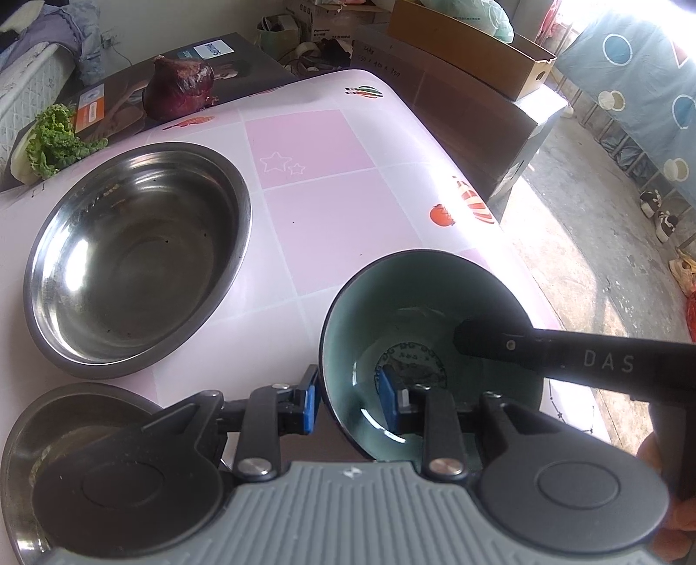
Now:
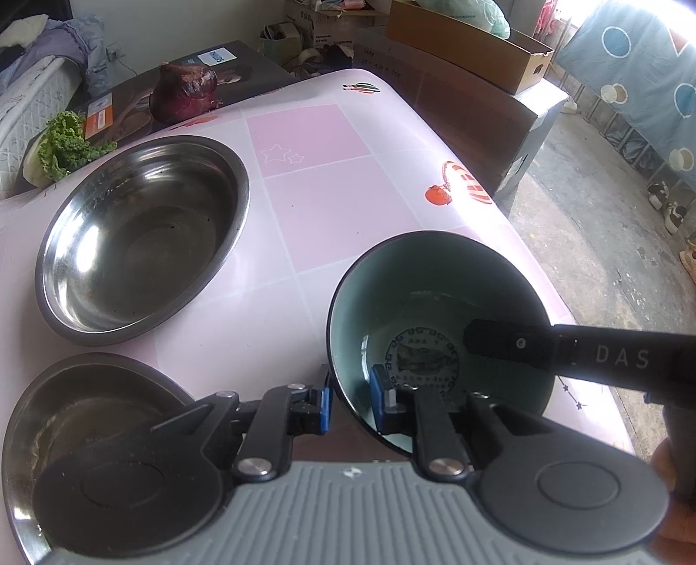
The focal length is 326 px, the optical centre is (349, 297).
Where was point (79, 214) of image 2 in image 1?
[67, 226]
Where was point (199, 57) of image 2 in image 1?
[195, 49]
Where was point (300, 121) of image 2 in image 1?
[301, 126]
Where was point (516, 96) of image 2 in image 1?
[516, 102]
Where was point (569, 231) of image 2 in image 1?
[561, 237]
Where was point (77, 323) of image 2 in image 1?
[71, 350]
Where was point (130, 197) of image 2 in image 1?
[121, 207]
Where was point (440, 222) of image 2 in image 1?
[443, 242]
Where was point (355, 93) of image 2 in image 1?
[358, 97]
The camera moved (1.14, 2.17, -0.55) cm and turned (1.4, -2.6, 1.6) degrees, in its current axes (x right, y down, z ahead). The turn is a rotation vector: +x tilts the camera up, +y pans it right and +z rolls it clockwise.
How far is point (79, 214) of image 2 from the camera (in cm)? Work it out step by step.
Same point in image 1: (67, 226)
Lens distortion: too large to triangulate
Estimated depth ~ 18.3 cm
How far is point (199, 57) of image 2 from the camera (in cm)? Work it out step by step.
Same point in image 1: (195, 49)
Lens distortion: too large to triangulate
Estimated depth ~ 49.8 cm
